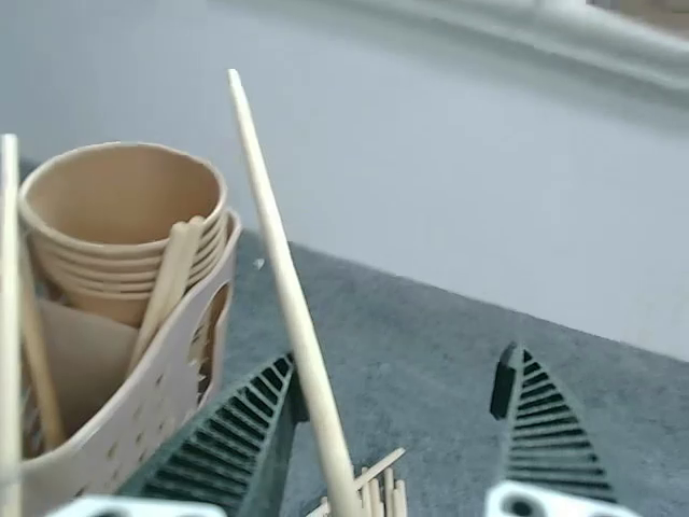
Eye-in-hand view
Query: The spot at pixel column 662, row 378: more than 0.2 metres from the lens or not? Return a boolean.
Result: true
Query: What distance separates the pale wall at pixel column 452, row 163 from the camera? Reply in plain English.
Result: It's 0.436 metres away.
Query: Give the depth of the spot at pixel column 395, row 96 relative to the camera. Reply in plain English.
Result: The spot at pixel column 395, row 96 sits about 0.416 metres away.
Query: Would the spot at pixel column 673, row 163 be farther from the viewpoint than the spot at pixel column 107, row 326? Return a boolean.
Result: true
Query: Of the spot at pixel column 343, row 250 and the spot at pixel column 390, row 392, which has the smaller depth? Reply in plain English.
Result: The closer one is the spot at pixel column 390, row 392.
